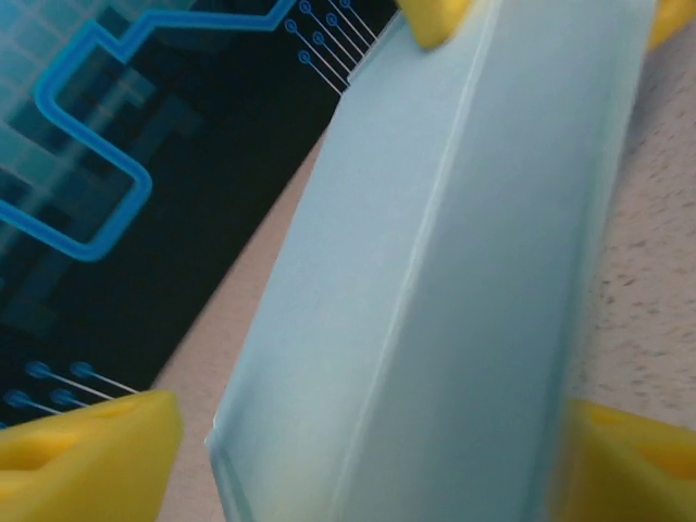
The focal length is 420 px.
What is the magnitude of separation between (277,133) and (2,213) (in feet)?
1.093

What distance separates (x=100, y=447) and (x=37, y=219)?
0.508 metres

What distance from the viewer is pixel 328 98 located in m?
0.625

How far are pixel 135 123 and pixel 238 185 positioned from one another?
0.466ft

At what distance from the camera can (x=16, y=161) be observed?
450 millimetres

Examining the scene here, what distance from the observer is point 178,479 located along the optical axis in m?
0.377

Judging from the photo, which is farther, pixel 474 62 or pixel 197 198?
pixel 197 198

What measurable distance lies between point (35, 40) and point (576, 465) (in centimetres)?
59.2

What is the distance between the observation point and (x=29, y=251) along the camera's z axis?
0.465 meters

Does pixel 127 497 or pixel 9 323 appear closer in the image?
pixel 127 497

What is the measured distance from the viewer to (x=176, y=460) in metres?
0.399

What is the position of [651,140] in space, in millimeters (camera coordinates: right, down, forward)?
(164, -65, 226)

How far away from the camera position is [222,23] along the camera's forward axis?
1.765 feet

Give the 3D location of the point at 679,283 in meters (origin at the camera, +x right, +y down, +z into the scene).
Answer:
(0.141, 0.010, 0.179)

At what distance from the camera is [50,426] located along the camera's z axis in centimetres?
7.2

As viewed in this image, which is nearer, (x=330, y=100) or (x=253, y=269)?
(x=253, y=269)

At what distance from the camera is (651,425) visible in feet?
0.243
